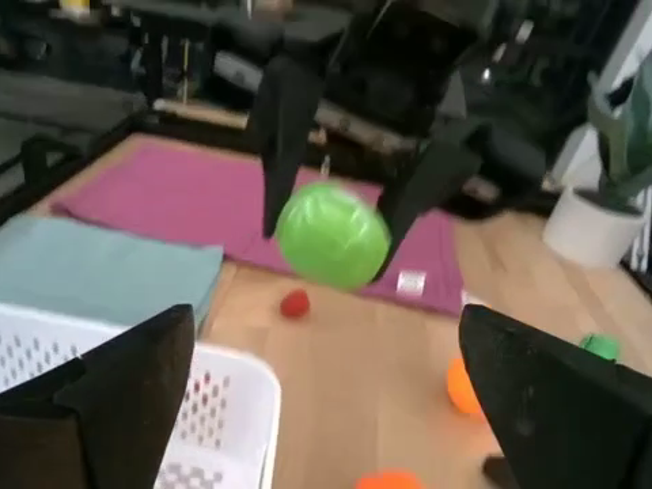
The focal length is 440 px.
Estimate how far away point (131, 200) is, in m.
0.517
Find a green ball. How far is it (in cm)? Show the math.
Pixel: (330, 232)
Endpoints: (282, 212), (382, 262)
Size in the image = √((382 − 282)² + (262 − 212)²) = 112 px
True size ≈ 4.8 cm
Distance = focal length × true size / size in the image = 440 × 4.8 / 112 = 18.9 cm
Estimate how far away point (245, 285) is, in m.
0.425
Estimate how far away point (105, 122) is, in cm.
286.2
